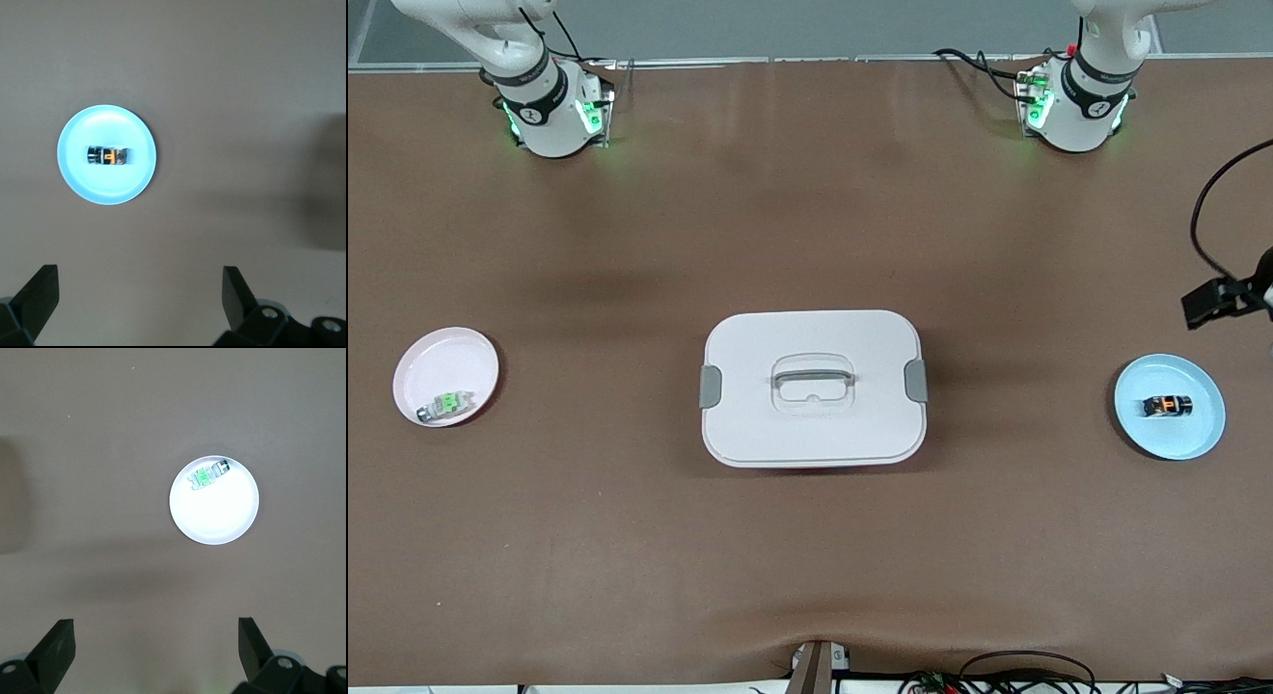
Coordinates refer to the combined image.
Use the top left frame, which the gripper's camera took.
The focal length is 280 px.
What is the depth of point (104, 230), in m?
0.562
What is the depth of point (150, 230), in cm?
55.4
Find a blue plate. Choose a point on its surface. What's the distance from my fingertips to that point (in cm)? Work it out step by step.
Where the fingertips would meet: at (140, 281), depth: about 16.4 cm
Blue plate: at (80, 181), depth: about 53.9 cm
Ahead = object depth - fingertip depth = 53.9 - 16.4 = 37.5 cm
Right of the fingertips: about -13.9 cm
Down from the fingertips: about -5.2 cm
Distance = sqrt(ahead^2 + right^2 + down^2) = sqrt(37.5^2 + (-13.9)^2 + (-5.2)^2) = 40.3 cm
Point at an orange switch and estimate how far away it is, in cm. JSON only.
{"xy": [106, 155], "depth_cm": 49.3}
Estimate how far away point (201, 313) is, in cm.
58.2
